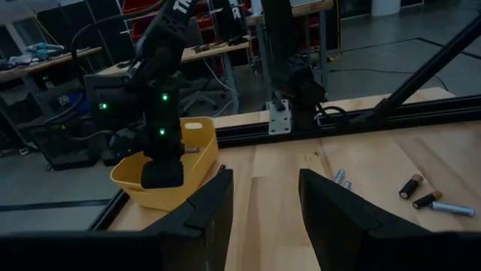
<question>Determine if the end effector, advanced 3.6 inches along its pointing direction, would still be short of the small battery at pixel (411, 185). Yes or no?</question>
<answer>yes</answer>
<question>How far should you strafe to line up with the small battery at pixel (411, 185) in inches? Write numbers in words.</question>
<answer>right: nine inches</answer>
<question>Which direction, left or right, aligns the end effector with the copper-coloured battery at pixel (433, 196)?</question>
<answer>right</answer>
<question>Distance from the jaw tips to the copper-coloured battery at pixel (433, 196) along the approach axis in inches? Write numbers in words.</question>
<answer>seven inches</answer>
